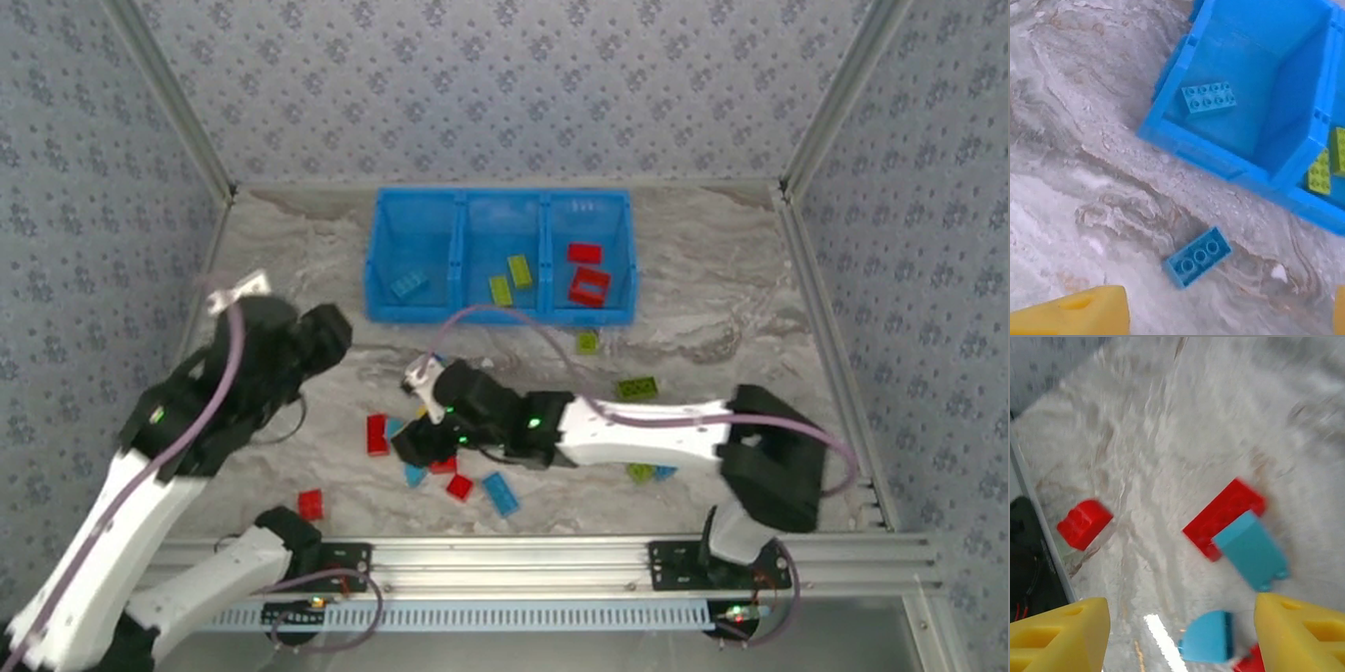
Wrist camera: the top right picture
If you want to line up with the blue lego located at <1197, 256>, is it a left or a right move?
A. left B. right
A.
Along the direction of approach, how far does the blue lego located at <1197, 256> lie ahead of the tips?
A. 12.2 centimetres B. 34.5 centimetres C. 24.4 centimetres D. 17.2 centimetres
C.
